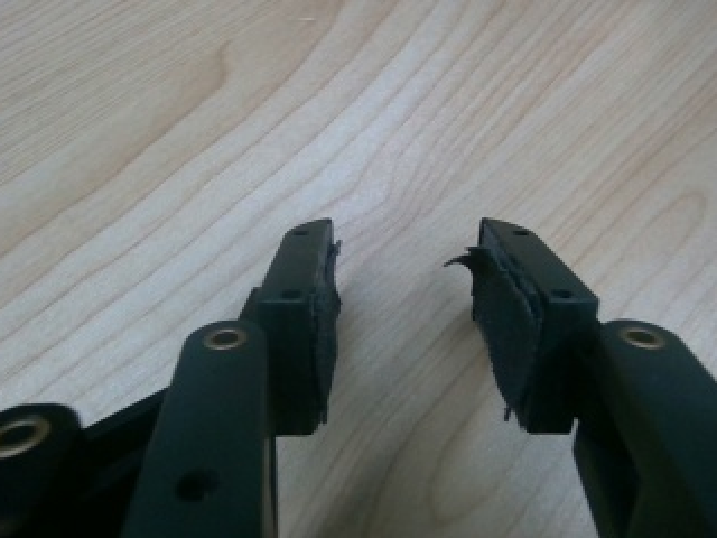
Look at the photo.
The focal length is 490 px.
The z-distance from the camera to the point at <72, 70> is 6 inches.
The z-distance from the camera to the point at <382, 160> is 5 inches.
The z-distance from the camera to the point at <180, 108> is 6 inches.
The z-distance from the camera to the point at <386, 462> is 4 inches.
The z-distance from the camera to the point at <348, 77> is 6 inches.
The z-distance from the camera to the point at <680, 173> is 5 inches.
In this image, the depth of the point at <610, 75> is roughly 6 inches.
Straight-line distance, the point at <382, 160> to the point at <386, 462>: 3 inches.
